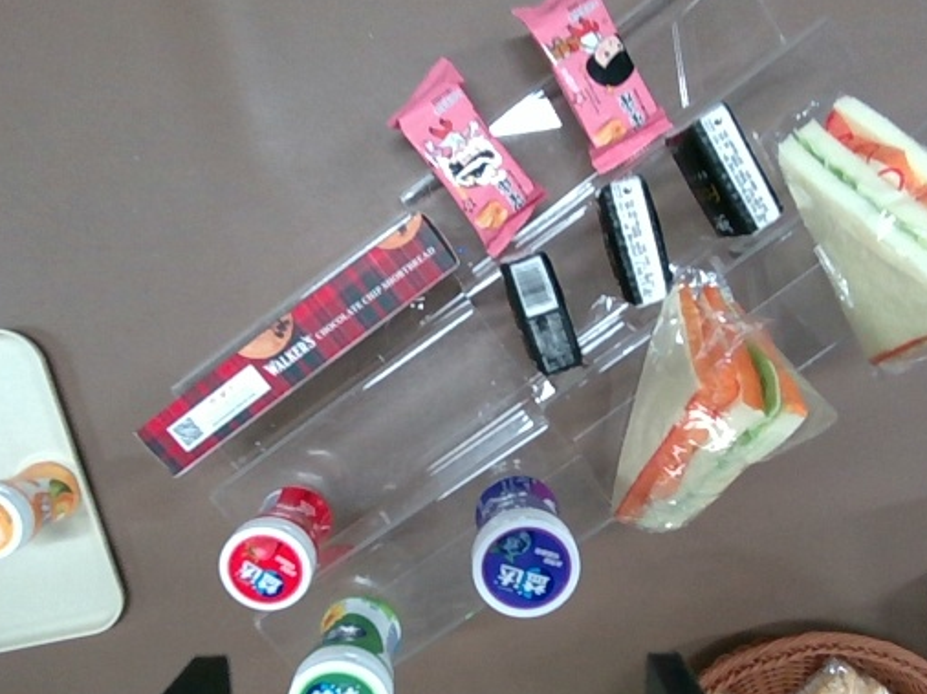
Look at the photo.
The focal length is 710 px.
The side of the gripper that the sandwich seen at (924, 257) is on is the right.
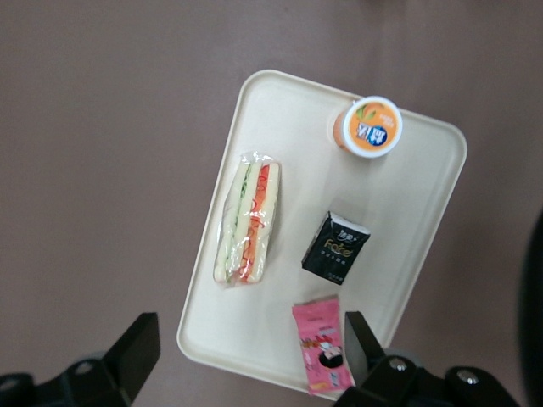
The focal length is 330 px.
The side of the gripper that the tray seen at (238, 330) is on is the left.
